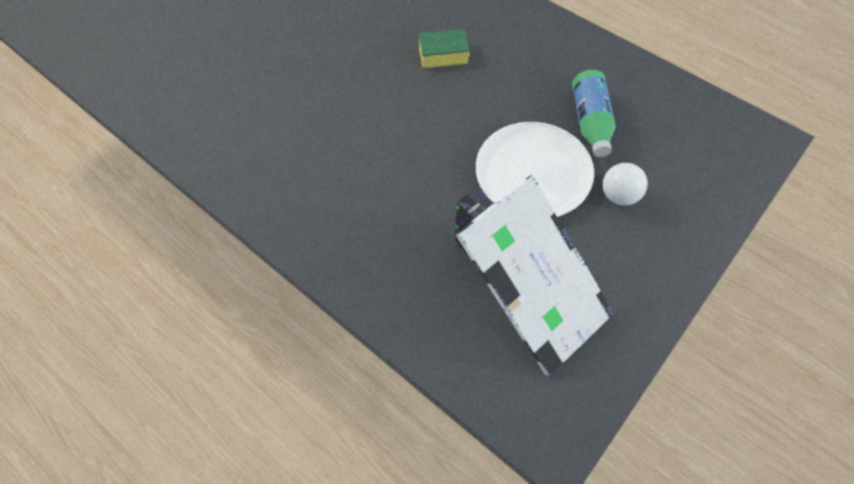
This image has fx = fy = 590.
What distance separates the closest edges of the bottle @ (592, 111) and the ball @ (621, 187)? 4 centimeters
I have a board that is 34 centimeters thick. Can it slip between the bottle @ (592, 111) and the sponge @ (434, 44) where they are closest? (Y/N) N
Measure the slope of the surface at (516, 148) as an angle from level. 0 degrees
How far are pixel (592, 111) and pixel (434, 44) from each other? 34 centimeters
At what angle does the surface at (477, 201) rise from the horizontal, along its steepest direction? 0 degrees
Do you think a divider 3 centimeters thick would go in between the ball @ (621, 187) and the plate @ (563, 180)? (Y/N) N
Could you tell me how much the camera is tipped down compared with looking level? 61 degrees
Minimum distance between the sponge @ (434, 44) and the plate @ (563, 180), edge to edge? 19 centimeters
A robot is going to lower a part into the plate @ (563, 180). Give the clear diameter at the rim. 20 centimeters
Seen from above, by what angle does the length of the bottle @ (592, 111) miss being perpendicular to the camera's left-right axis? 1 degree
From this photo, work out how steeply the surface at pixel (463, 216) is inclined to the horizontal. 89 degrees
